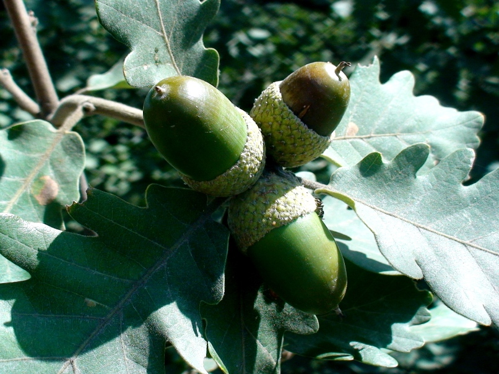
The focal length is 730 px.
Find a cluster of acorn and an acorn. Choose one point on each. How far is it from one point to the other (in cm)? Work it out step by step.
Cluster of acorn: pixel (253, 187), depth ≈ 14.0 cm
Acorn: pixel (289, 243), depth ≈ 13.2 cm
Difference in the image plane ≈ 1.2 cm
Depth difference = 14.0 − 13.2 = 0.8 cm
Total distance = √(difference in the image plane² + depth difference²) = √(1.2² + 0.8²) = 1.4 cm
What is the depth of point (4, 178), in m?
0.157
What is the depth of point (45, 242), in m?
0.131
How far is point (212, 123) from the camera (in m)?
0.127
